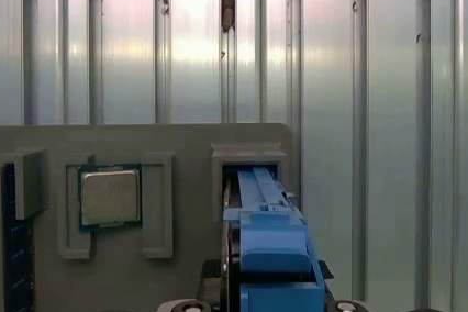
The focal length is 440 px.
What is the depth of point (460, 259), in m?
0.27
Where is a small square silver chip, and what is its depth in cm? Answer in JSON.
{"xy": [109, 188], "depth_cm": 24.7}
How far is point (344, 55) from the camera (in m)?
0.27
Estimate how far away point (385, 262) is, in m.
0.27
